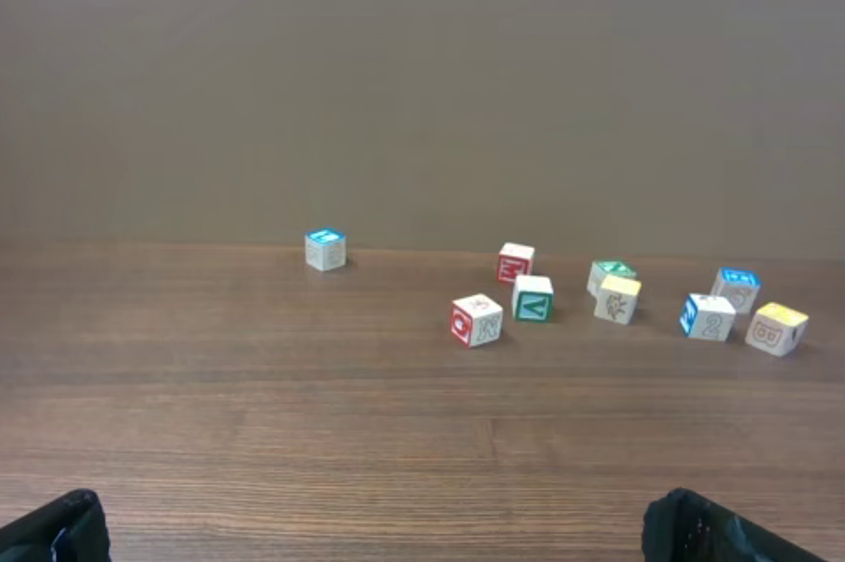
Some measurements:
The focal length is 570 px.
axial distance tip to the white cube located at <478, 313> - 0.335 metres
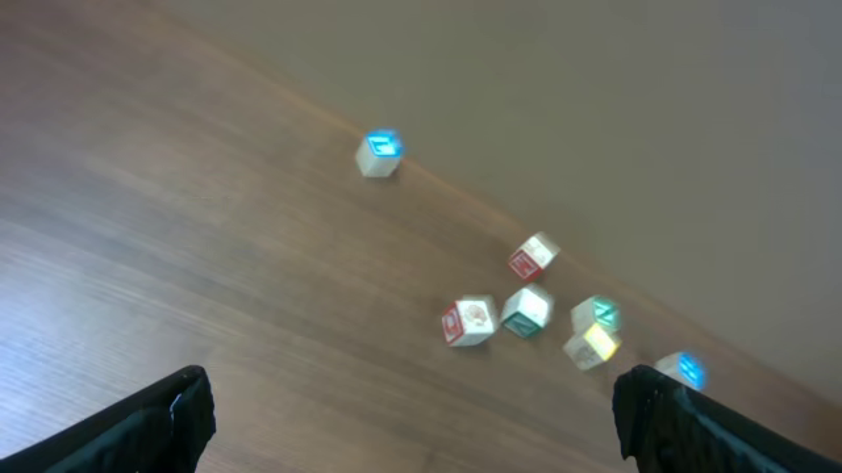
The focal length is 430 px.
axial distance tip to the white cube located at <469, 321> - 0.213 metres
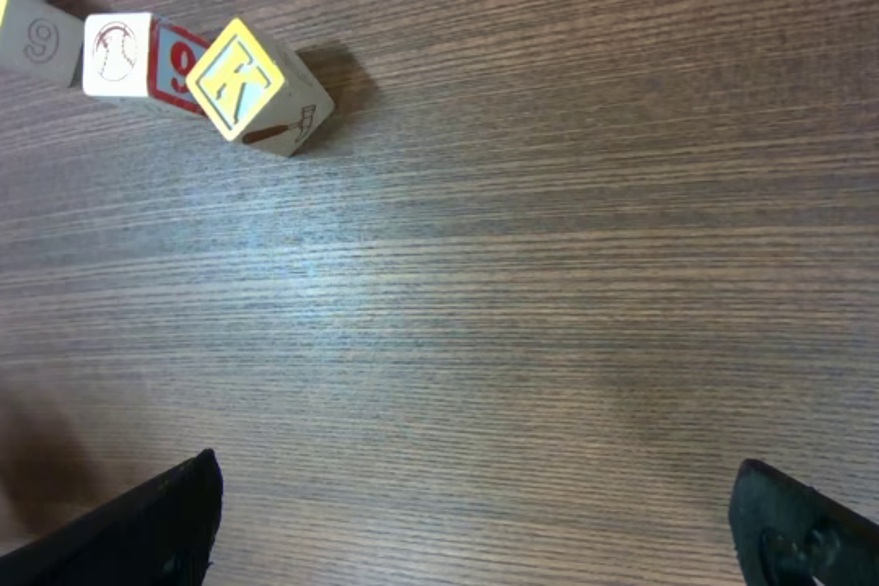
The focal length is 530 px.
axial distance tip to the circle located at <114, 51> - 0.133 metres
